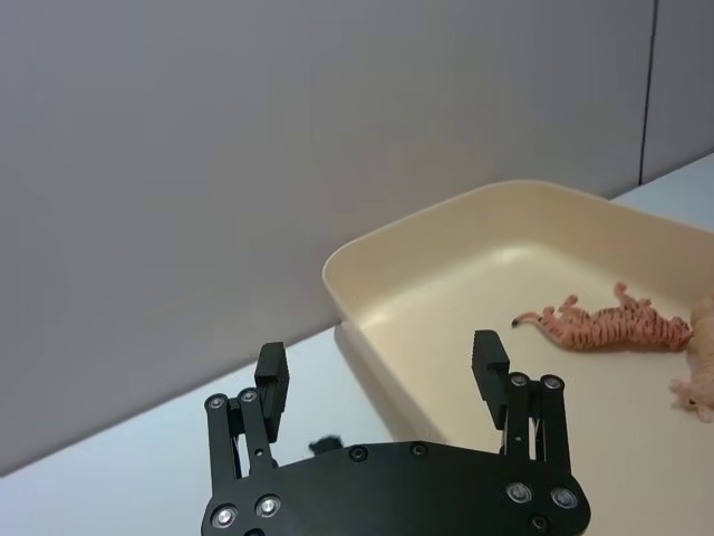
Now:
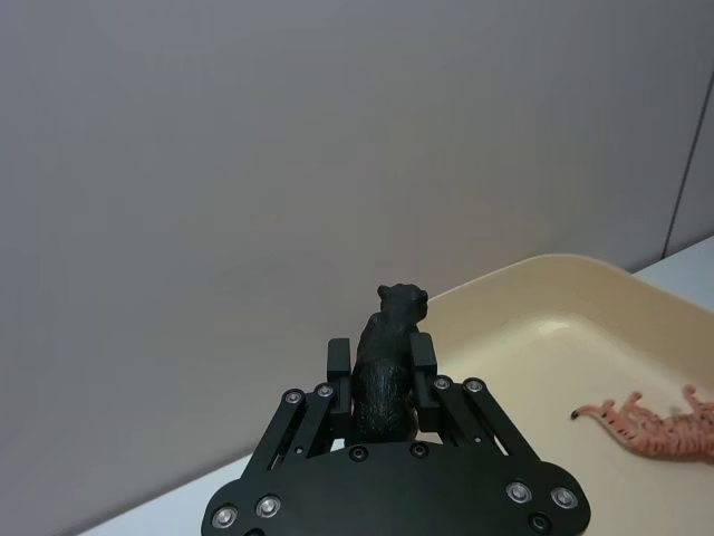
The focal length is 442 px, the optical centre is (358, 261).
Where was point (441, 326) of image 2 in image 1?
[392, 259]
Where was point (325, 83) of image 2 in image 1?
[232, 32]
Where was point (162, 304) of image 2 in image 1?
[121, 234]
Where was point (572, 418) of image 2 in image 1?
[513, 326]
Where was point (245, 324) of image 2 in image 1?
[199, 253]
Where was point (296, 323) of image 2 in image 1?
[246, 252]
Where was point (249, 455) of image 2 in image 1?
[224, 377]
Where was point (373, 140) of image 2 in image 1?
[288, 80]
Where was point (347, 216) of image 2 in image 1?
[276, 151]
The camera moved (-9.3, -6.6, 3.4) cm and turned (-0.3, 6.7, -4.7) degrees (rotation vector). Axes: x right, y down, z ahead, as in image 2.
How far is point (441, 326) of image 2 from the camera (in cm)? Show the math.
Same point in image 1: (392, 259)
Lens distortion: small
Corrected for the turn = (392, 259) rotated by (0.3, -6.7, 4.7) degrees = (340, 257)
Disparity in x = 340 - 441 = -101 px
Pixels from centre = 340 - 358 = -18 px
Depth = (focal length * move right - pixels from centre * move ahead) / disparity = (442 * (-9.3) - (-18) * 3.4) / (-101) = (-4110.6 - (-61.2)) / (-101) = -4049.4 / (-101) = 40.1 cm
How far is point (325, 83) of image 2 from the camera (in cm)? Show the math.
Same point in image 1: (232, 32)
Lens distortion: small
Corrected for the turn = (232, 32) rotated by (0.3, -6.7, 4.7) degrees = (194, 8)
Disparity in x = 194 - 325 = -131 px
Pixels from centre = 194 - 358 = -164 px
Depth = (focal length * move right - pixels from centre * move ahead) / disparity = (442 * (-9.3) - (-164) * 3.4) / (-131) = (-4110.6 - (-557.6)) / (-131) = -3553 / (-131) = 27.1 cm
